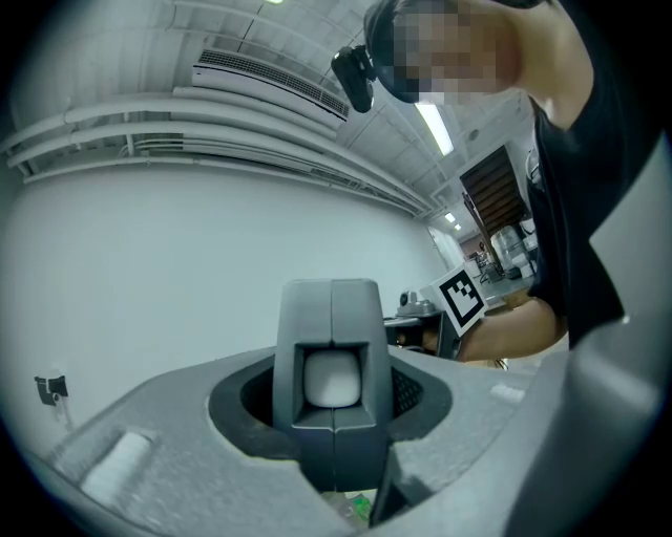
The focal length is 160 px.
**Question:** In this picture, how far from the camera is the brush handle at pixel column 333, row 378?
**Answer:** Somewhere near 3.0in.

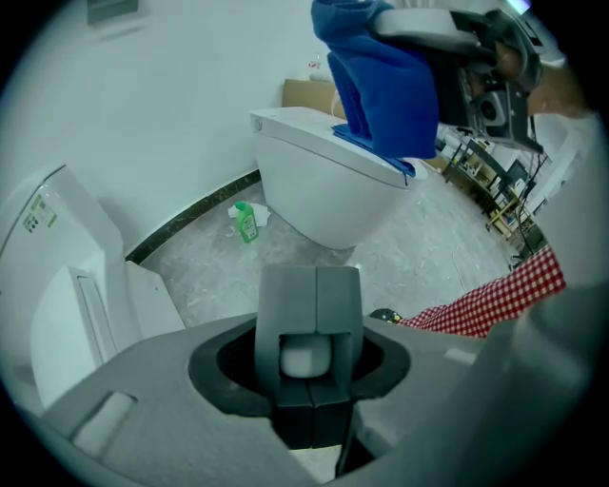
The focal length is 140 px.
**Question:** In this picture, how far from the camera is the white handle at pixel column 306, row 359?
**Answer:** Somewhere near 2.8in.

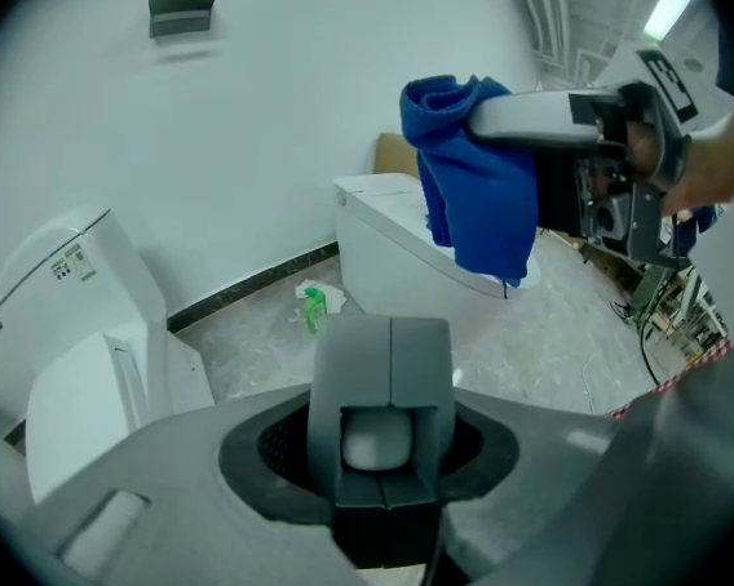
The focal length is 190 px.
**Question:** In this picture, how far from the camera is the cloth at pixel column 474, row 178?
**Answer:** Somewhere near 4.2in.

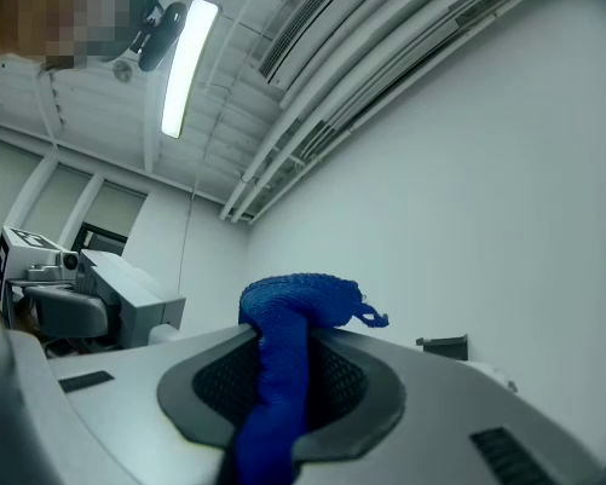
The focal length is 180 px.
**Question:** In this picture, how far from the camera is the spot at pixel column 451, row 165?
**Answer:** Somewhere near 26.6in.

